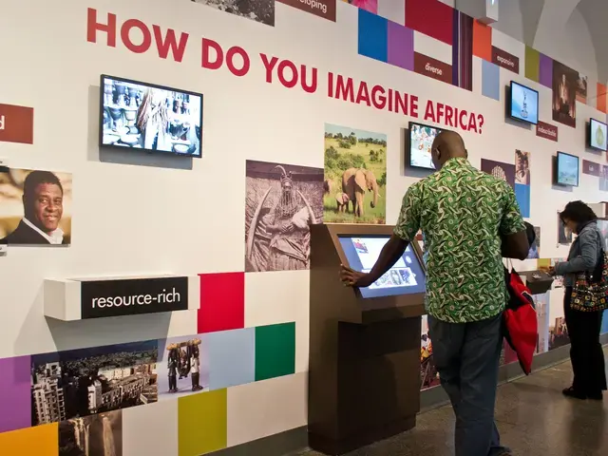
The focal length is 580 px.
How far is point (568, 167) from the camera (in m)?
6.121
